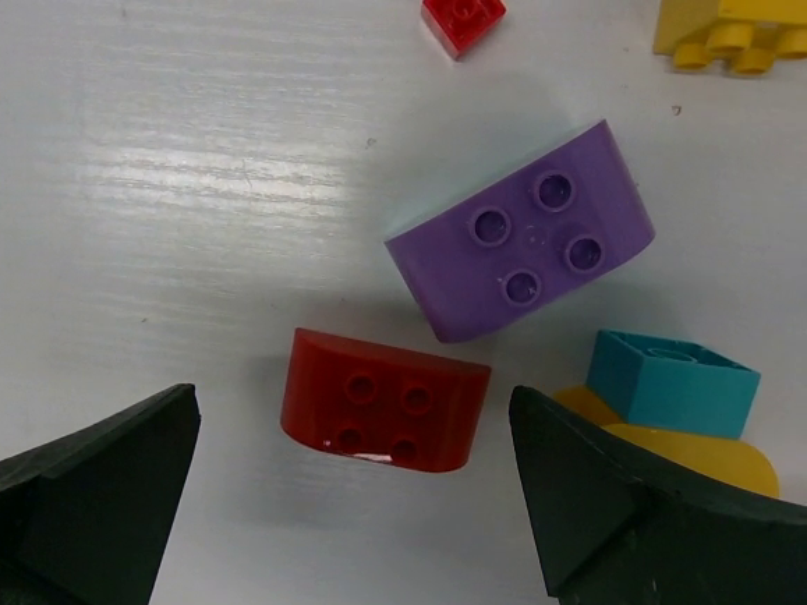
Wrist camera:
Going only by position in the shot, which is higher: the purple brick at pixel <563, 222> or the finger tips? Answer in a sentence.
The purple brick at pixel <563, 222> is higher in the shot.
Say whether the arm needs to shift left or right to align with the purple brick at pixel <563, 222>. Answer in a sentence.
Relative to my fingers, the purple brick at pixel <563, 222> is on my right.
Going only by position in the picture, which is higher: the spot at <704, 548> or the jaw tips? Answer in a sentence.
The jaw tips are higher in the picture.
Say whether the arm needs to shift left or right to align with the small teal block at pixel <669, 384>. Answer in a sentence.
Relative to my fingers, the small teal block at pixel <669, 384> is on my right.
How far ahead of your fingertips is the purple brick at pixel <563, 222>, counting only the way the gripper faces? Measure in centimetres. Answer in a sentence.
Along the gripper's pointing direction, the purple brick at pixel <563, 222> lies ahead of the fingertips by 2.0 cm.
